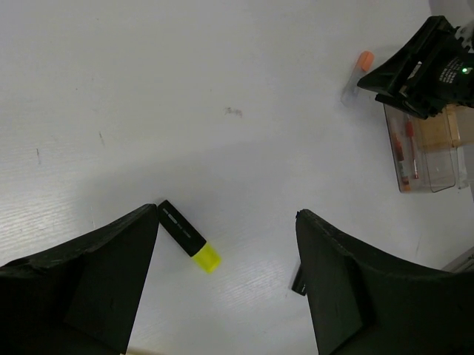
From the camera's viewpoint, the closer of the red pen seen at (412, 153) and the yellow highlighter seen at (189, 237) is the yellow highlighter.
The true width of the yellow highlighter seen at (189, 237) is 2.6 centimetres.
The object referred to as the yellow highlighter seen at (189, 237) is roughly 10.5 centimetres long.
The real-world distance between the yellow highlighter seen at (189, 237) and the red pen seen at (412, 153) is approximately 48.3 centimetres.
